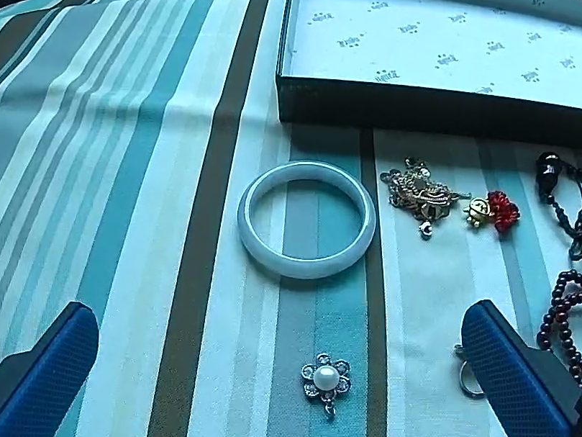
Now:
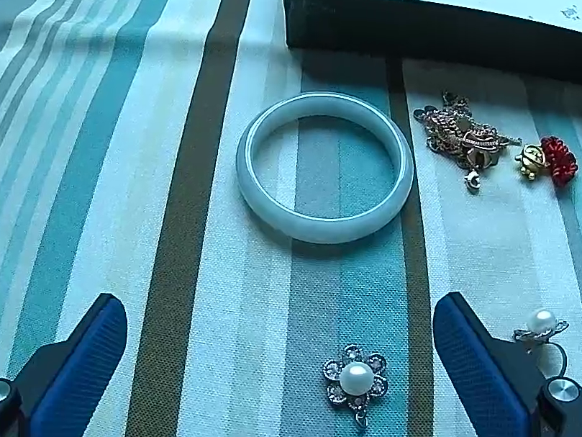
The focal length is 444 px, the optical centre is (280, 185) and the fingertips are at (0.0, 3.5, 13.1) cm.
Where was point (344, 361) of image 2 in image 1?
[317, 365]
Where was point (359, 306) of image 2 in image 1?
[329, 325]
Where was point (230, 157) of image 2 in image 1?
[233, 211]
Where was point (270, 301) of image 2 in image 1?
[263, 321]
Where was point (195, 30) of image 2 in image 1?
[204, 105]
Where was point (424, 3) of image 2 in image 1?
[394, 85]
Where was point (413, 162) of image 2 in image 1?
[376, 215]
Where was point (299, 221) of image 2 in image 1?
[285, 261]
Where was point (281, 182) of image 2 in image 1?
[272, 231]
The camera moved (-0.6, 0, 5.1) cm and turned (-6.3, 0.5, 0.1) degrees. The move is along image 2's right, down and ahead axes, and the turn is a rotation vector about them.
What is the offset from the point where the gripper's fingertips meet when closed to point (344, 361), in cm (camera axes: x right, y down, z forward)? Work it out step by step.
Match in image 1: (317, 365)
Lens distortion: significant, but it mostly cancels in the depth
Corrected for the turn = (317, 365) rotated by (6.3, -0.5, -0.1) degrees = (312, 310)
Disparity in y = 310 - 361 = -51 px
Pixels from centre = 310 - 185 = 125 px
Depth = (focal length × move down - pixels from centre × move ahead) / disparity = (444 × 0 - 125 × 5.1) / (-51) = (0 - 637.5) / (-51) = -637.5 / (-51) = 12.5 cm
Right of the camera ≈ 1.9 cm
Down from the camera ≈ 5.3 cm
From the fingertips = (right, down, depth) - fingertips = (1.9, 5.3, 12.5) - (0.0, 3.5, 13.1) = (1.9, 1.8, -0.6) cm
Between the fingers? maybe
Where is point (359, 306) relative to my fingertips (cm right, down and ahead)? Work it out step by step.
Match in image 1: (329, 325)
Lens distortion: small
Corrected for the turn = (329, 325) rotated by (6.3, -0.5, -0.1) degrees = (324, 273)
Disparity in x = 324 - 359 = -35 px
Pixels from centre = 324 - 280 = 44 px
Depth = (focal length × move right - pixels from centre × move ahead) / disparity = (444 × (-0.6) - 44 × 5.1) / (-35) = (-266.4 - 224.4) / (-35) = -490.8 / (-35) = 14.0 cm
Right of the camera ≈ 2.6 cm
Down from the camera ≈ 4.0 cm
From the fingertips = (right, down, depth) - fingertips = (2.6, 4.0, 14.0) - (0.0, 3.5, 13.1) = (2.6, 0.5, 0.9) cm
Between the fingers? maybe
